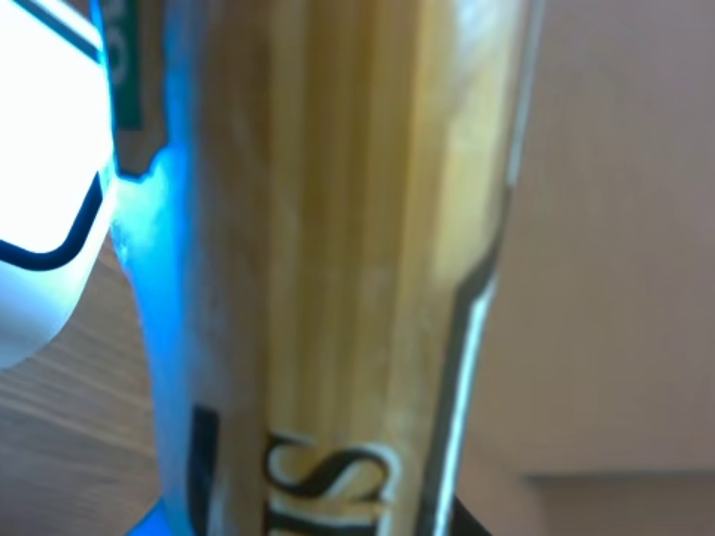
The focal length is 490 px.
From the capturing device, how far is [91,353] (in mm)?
228

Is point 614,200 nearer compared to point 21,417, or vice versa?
point 21,417

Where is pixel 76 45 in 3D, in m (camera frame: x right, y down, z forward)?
(-0.107, -0.085, 0.173)

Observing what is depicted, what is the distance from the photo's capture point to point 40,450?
0.196 m

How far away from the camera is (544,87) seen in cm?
26.1

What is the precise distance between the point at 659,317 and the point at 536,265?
132 mm

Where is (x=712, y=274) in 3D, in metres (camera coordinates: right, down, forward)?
(0.258, 0.005, 0.380)

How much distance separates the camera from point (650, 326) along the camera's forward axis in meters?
0.437

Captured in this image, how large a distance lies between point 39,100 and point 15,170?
28 mm

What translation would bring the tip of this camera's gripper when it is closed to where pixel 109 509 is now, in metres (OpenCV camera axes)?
(-0.105, 0.078, 0.118)

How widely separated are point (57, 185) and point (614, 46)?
256 mm

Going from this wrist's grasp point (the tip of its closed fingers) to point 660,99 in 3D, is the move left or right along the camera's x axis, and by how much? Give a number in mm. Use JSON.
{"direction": "right", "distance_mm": 166}

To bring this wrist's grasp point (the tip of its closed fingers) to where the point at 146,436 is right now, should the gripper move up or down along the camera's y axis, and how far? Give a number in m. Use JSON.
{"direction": "down", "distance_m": 0.053}

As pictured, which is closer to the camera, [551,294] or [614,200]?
[614,200]

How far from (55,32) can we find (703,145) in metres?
0.327

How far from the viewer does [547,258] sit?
1.224 ft

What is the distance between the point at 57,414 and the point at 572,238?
33.5 cm

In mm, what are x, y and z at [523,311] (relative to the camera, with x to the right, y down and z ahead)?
(138, 37, 424)

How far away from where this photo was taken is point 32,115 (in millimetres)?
160

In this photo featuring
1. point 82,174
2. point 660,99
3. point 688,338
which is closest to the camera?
point 82,174

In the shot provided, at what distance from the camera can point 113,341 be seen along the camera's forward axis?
238mm

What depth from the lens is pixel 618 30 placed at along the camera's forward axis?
237 millimetres

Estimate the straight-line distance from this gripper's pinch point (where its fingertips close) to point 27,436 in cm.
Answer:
17.0

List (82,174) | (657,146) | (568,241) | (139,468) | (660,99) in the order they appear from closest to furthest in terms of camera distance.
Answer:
(82,174)
(139,468)
(660,99)
(657,146)
(568,241)

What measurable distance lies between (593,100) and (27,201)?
0.890ft

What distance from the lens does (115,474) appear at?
219 mm
